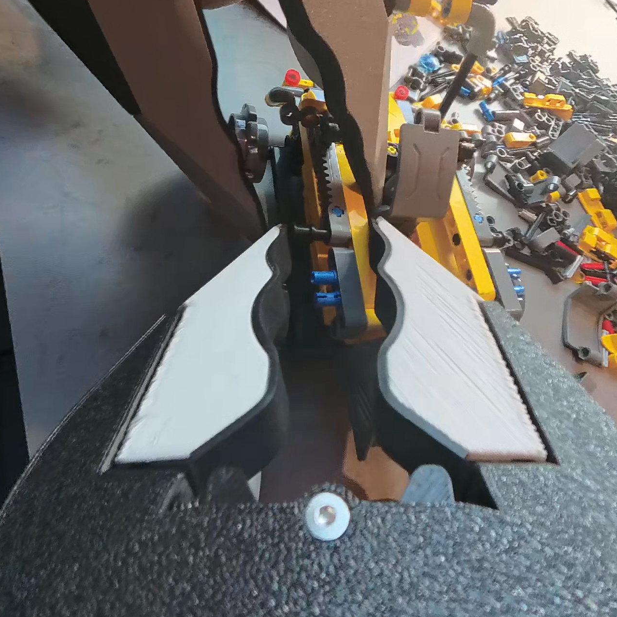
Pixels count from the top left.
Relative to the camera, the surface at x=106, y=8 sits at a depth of 0.092 meters.
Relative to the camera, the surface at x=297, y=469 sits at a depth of 0.162 meters.
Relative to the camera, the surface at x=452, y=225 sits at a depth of 0.156 meters.
